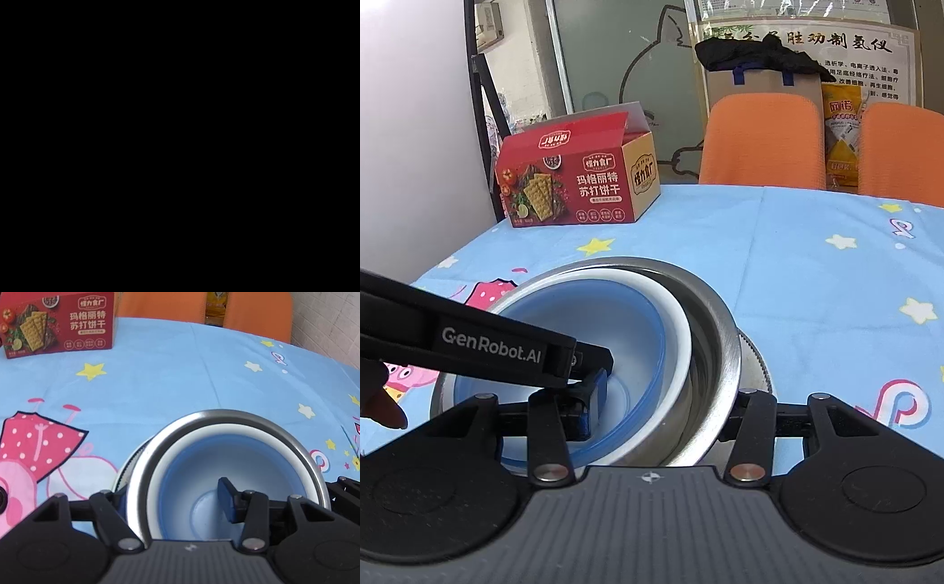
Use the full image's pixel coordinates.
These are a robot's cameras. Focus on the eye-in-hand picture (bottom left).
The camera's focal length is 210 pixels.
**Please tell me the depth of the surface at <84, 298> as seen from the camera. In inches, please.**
10.2

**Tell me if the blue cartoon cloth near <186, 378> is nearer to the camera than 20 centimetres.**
no

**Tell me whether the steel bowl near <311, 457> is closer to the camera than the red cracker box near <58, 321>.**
yes

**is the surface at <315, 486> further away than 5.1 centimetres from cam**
yes

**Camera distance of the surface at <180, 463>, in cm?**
13.5

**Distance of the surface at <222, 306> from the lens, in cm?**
110.7

